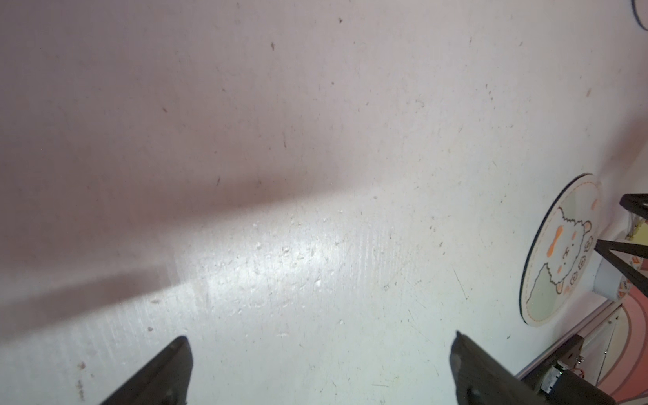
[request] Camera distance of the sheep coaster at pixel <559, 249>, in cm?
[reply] About 31 centimetres.
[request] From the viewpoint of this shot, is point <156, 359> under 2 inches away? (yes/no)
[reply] No.
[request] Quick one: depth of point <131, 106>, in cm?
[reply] About 9 centimetres.
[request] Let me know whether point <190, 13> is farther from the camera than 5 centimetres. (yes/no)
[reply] Yes.
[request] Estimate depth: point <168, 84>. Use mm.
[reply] About 95 millimetres.
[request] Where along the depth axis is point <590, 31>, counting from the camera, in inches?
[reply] About 9 inches.
